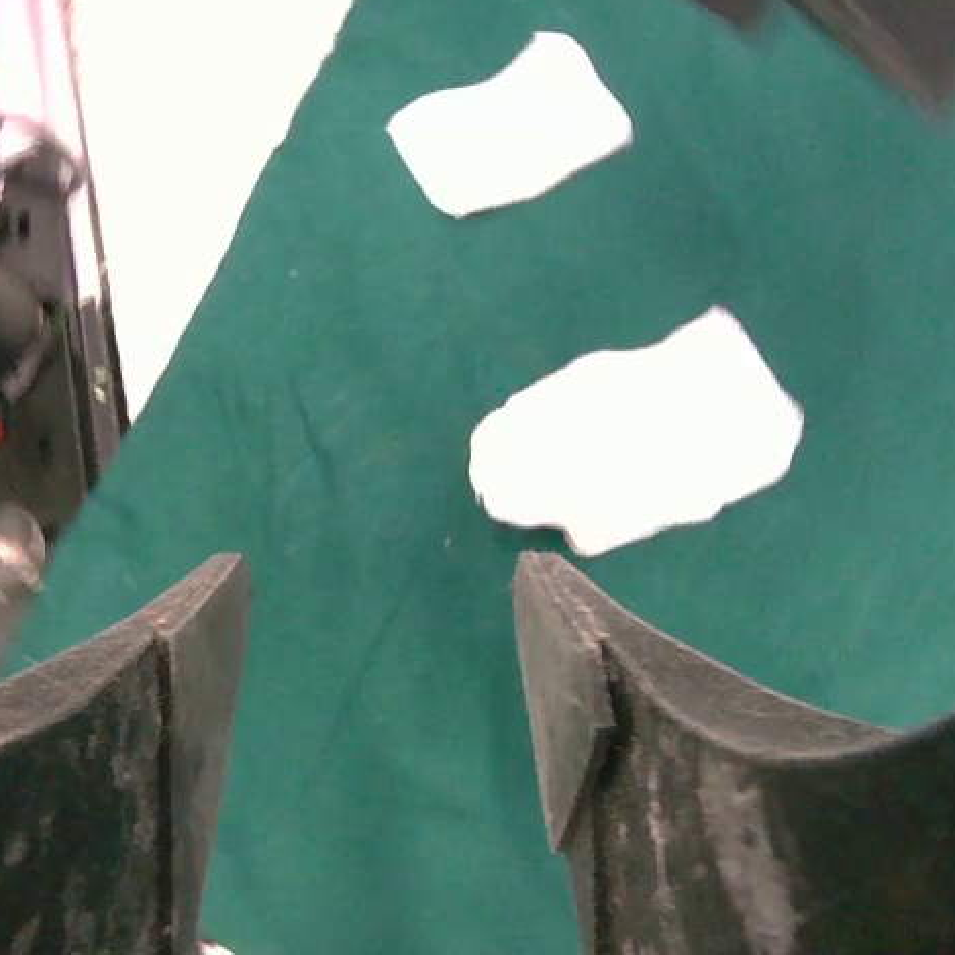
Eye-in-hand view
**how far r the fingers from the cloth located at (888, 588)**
13.3 cm

